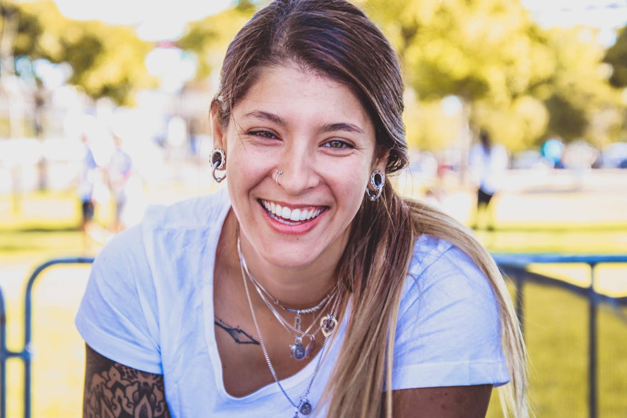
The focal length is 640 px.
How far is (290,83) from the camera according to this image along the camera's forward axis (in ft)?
5.77

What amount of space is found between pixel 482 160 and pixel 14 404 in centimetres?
1068

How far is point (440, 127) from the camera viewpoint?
2140 inches

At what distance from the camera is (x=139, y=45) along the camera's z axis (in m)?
23.9

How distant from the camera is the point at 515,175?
4662cm

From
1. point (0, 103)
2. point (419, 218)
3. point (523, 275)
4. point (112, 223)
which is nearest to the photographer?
point (419, 218)

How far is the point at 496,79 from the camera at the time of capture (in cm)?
1538

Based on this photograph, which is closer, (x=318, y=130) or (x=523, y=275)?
(x=318, y=130)

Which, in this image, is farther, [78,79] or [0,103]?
[0,103]

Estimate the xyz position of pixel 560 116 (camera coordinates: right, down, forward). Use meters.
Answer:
(16.38, -6.16, 42.34)

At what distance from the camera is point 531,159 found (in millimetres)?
62969

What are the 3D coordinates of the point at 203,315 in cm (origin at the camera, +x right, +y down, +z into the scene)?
(-33, 32, 194)

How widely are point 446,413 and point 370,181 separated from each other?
71 centimetres

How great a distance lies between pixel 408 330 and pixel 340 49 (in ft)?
2.67

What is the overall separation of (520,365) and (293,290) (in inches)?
28.9

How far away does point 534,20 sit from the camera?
661 inches

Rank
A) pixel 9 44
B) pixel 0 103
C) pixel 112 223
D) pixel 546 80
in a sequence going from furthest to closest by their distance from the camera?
pixel 546 80, pixel 0 103, pixel 9 44, pixel 112 223

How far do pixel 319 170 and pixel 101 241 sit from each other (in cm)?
876

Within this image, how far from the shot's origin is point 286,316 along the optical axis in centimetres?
211

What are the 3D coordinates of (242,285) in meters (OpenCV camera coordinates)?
(-0.24, 0.26, 2.13)

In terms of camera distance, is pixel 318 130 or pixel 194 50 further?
pixel 194 50

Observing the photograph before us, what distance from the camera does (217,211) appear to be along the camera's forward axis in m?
2.22

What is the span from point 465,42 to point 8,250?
9.39 m
